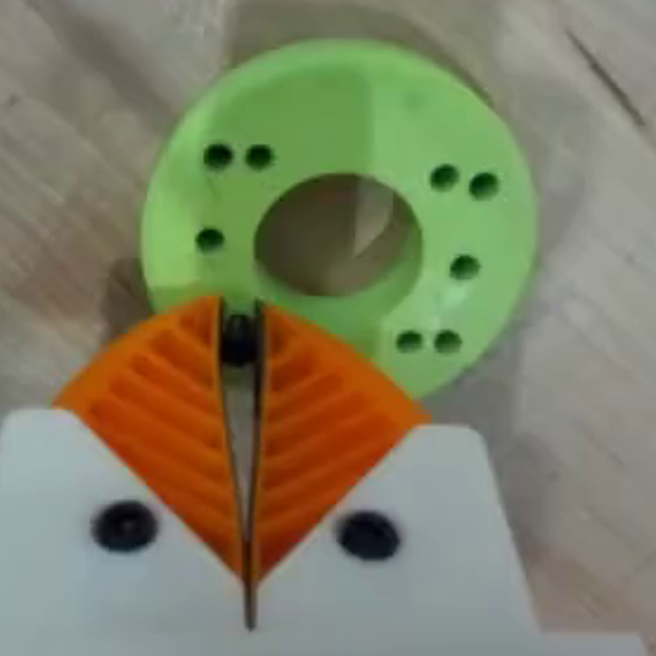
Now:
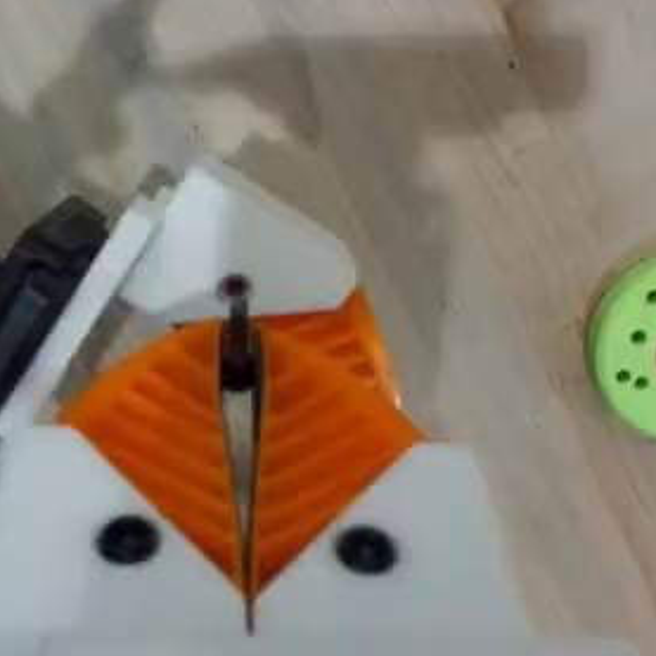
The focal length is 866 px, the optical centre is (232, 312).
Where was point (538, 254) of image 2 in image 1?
[8, 189]
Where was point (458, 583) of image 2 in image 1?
on the gripper
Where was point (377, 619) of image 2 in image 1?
on the gripper
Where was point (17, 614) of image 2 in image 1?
on the gripper
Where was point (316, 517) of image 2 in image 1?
on the gripper
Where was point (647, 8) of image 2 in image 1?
out of view
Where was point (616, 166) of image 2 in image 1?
out of view
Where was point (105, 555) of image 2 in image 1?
on the gripper
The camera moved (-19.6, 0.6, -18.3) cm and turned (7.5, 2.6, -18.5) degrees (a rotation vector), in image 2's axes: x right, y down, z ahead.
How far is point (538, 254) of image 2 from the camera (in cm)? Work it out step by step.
Match in image 1: (8, 189)
Lens distortion: small
Corrected for the turn = (8, 189) rotated by (-7.5, -2.6, 18.5) degrees = (3, 230)
Shift in x = 3 − 538 = -535 px
Pixels from centre = 3 − 232 = -229 px
Depth = (focal length × move right − pixels from centre × move ahead) ÷ shift = (866 × (-19.6) − (-229) × (-18.3)) ÷ (-535) = (-16973.6 − 4190.7) ÷ (-535) = -21164.3 ÷ (-535) = 39.6 cm
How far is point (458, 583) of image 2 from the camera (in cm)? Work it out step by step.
Match in image 1: it moves with the camera, so can't triangulate
Depth ≈ 11.4 cm
